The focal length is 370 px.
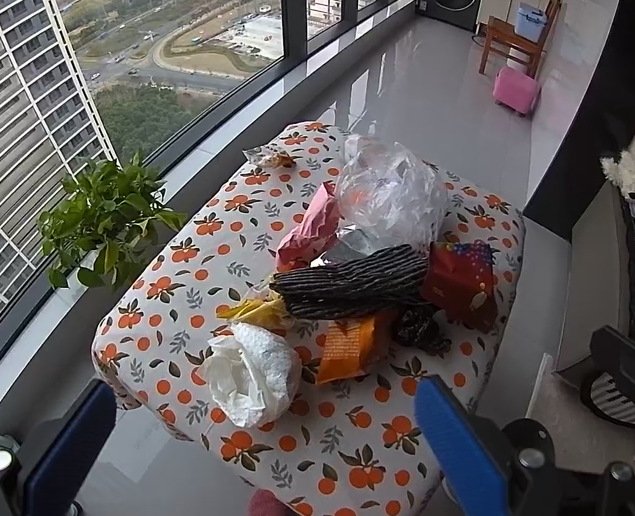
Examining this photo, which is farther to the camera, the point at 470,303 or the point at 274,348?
the point at 470,303

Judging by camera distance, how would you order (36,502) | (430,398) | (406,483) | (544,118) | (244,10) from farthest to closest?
(544,118) → (244,10) → (406,483) → (430,398) → (36,502)

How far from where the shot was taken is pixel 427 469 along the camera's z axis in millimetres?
402

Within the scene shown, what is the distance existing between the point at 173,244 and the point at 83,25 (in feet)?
2.836

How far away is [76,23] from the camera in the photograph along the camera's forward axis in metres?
0.779

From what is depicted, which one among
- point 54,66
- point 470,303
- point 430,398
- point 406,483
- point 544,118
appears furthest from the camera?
point 544,118

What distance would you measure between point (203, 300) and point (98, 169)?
28.07 inches

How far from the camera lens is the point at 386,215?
0.524 m

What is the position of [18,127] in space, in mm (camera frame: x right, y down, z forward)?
(-821, -392, 748)

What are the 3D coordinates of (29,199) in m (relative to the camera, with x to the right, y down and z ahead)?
(-0.884, -0.199, 0.891)

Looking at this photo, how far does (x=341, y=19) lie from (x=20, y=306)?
253.3 cm

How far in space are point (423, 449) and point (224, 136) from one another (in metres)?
1.369

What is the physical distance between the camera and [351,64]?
2179 millimetres

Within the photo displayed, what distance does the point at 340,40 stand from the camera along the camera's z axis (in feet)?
6.864

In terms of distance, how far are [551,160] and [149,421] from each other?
5.945 ft

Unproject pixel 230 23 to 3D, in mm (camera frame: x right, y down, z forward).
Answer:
(-349, -1056, 1388)

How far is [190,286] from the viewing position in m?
0.530

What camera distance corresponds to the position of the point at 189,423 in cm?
41.9

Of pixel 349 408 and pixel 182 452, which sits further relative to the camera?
pixel 182 452

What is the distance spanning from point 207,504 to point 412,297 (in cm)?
87.4

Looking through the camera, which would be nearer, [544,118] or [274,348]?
[274,348]

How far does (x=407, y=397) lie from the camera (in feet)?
1.490

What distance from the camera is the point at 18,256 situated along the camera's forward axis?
0.920 metres
